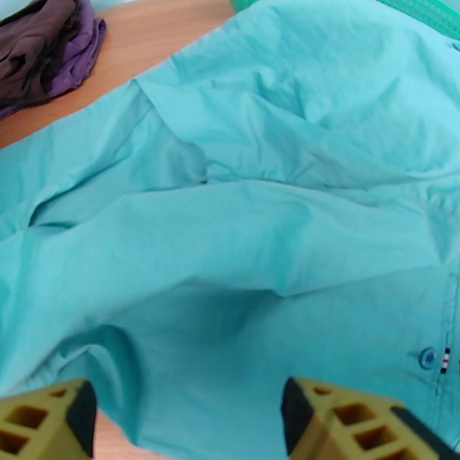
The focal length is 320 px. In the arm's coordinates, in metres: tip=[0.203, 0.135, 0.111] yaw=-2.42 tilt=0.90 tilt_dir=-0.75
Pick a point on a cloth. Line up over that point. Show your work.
Cloth: at (241, 227)
Where the gripper would land: (214, 383)
Offset right in the picture ≈ 0.020 m
Offset up in the picture ≈ 0.092 m
Picture right, in the arm's axes = (cos(yaw), sin(yaw)) = (cos(-2.42), sin(-2.42)) = (-0.751, -0.661)
Picture up, in the arm's axes = (-sin(yaw), cos(yaw)) = (0.661, -0.751)
Move = offset right · picture right + offset up · picture up = 0.020 · (-0.751, -0.661) + 0.092 · (0.661, -0.751) = (0.046, -0.082) m
New position = tip + move = (0.203, 0.135) + (0.046, -0.082) = (0.249, 0.053) m
Distance to move = √(0.046² + (-0.082)²) = 0.094 m
Already lined up (within 0.02 m)? 0.094 ≥ 0.02, so no
